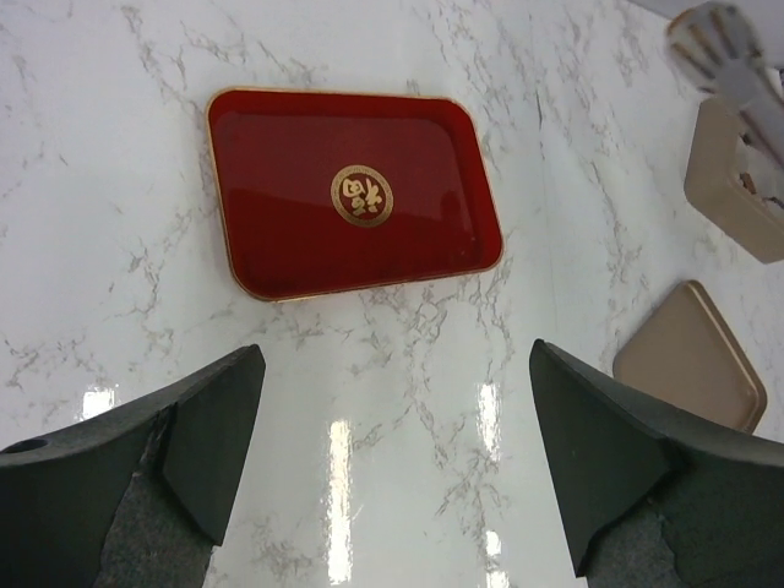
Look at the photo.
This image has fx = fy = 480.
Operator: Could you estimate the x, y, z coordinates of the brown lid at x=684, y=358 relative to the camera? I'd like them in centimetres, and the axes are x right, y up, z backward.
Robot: (32.3, -7.1, -53.8)
